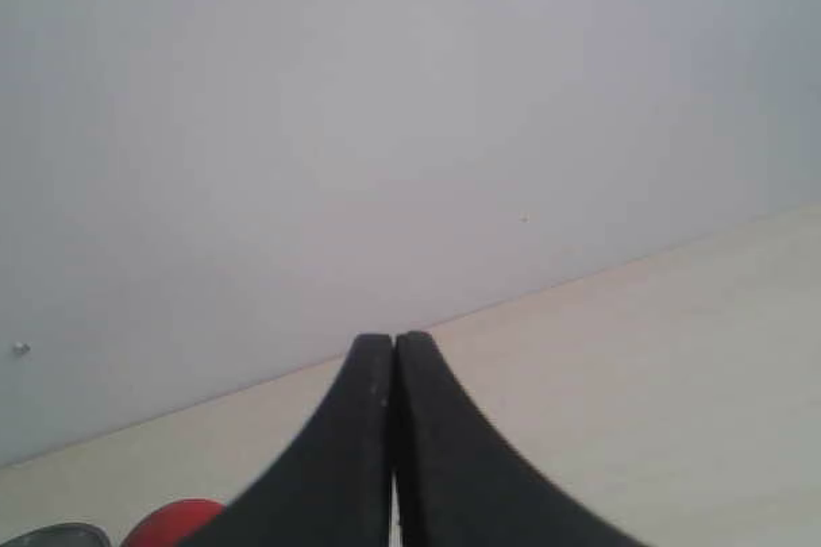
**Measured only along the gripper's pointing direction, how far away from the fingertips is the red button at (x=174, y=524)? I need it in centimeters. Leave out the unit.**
21.5

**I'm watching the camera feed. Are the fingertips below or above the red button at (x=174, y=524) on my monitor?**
above

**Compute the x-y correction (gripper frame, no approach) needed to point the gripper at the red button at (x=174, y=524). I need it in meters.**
0.128 to the left, 0.256 down

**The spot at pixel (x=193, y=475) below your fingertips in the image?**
yes

